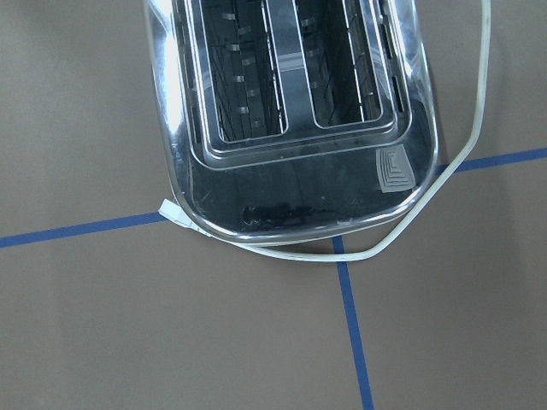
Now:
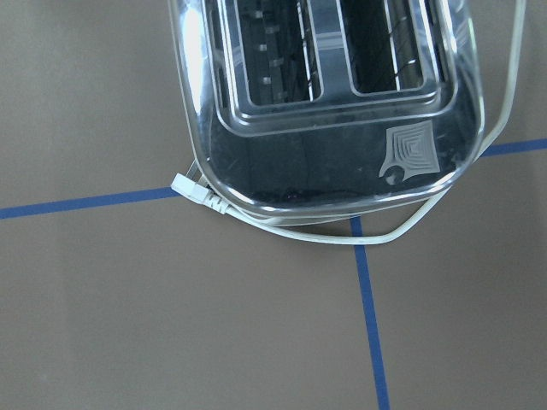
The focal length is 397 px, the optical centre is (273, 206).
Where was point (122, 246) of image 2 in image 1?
[114, 270]
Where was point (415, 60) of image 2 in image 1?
[374, 92]
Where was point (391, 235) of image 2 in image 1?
[371, 251]
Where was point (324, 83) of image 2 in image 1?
[288, 117]
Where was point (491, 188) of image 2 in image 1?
[467, 202]
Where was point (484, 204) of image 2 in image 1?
[461, 218]
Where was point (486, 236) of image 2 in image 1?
[465, 248]
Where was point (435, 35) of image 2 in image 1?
[392, 68]
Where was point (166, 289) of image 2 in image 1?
[157, 311]
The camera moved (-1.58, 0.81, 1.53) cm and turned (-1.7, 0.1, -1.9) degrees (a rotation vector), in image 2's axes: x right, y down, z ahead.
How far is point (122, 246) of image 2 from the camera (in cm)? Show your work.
Match in image 1: (114, 270)
Lens distortion: small
Corrected for the turn = (114, 270) rotated by (1.7, -0.1, 1.9) degrees = (112, 253)
Shift in x = 112 - 122 = -10 px
Pixels from centre = 112 - 273 = -161 px
Depth = (focal length * move right - pixels from centre * move ahead) / shift = (397 * (-1.58) - (-161) * 1.53) / (-10) = (-627.26 - (-246.33)) / (-10) = -380.93 / (-10) = 38.1 cm
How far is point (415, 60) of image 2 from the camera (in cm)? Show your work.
Match in image 1: (374, 92)
Lens distortion: small
Corrected for the turn = (374, 92) rotated by (1.7, -0.1, 1.9) degrees = (378, 83)
Shift in x = 378 - 415 = -37 px
Pixels from centre = 378 - 273 = 105 px
Depth = (focal length * move right - pixels from centre * move ahead) / shift = (397 * (-1.58) - 105 * 1.53) / (-37) = (-627.26 - 160.65) / (-37) = -787.91 / (-37) = 21.3 cm
